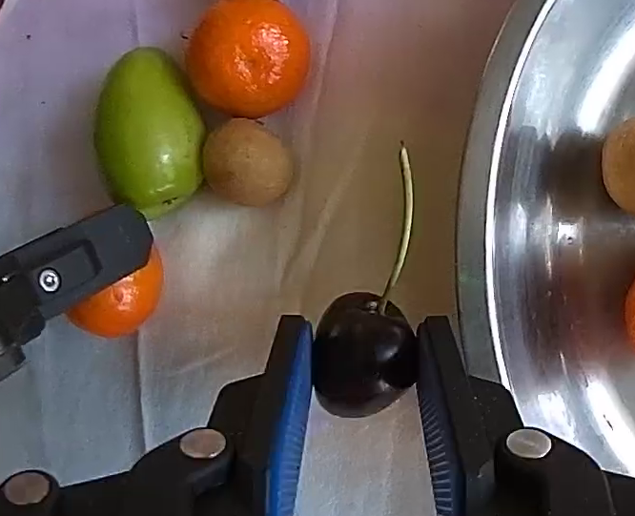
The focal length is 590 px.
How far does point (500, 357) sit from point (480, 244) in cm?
2.6

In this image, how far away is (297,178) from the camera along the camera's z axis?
17.5 centimetres

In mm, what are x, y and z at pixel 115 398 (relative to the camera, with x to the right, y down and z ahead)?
(-69, 49, 189)

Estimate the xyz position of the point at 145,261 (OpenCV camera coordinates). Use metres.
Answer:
(-0.048, 0.002, 0.159)

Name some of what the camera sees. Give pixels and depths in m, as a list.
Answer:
- steel bowl [536, 41]: 0.127 m
- green mango [149, 130]: 0.161 m
- tangerine [247, 53]: 0.158 m
- dark cherry [364, 354]: 0.122 m

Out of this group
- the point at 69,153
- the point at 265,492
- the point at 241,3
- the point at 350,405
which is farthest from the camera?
the point at 69,153

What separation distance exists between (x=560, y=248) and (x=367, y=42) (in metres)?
0.09

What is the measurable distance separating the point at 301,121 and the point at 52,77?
0.357 feet

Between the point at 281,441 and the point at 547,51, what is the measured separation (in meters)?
0.11

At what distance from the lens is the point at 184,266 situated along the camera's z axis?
0.18 m

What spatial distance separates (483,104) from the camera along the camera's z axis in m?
0.13

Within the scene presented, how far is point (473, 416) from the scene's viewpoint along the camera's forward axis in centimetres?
8.6

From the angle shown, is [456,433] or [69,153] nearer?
[456,433]

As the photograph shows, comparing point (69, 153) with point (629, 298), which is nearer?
point (629, 298)

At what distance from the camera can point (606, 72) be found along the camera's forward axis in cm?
14.4

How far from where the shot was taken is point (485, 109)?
130mm

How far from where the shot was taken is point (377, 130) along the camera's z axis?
0.17 m

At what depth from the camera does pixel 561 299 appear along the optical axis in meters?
0.15
